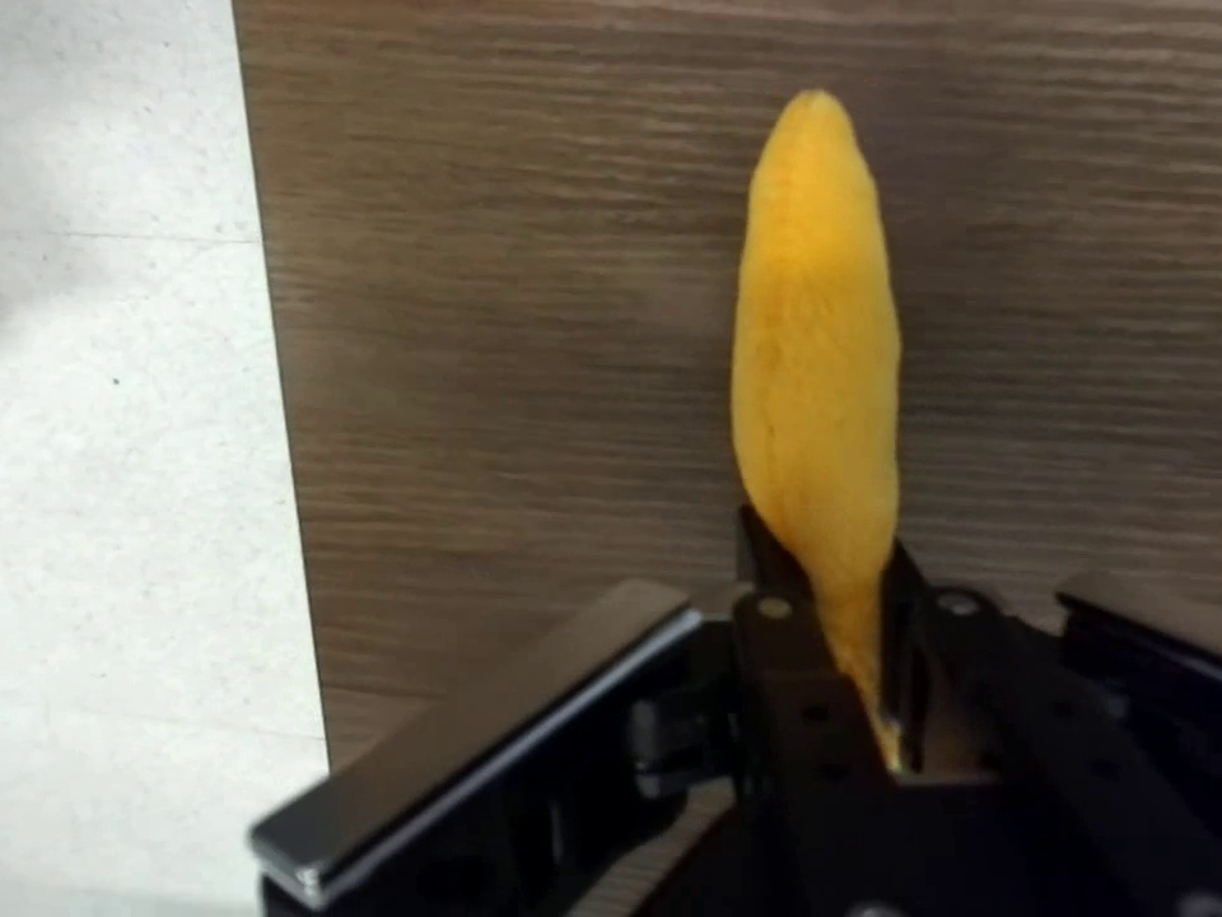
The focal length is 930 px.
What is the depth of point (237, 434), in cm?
104.3
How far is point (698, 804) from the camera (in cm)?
22.7
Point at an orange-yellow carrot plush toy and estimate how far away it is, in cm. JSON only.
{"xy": [816, 320], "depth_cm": 14.5}
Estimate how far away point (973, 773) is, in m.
0.102
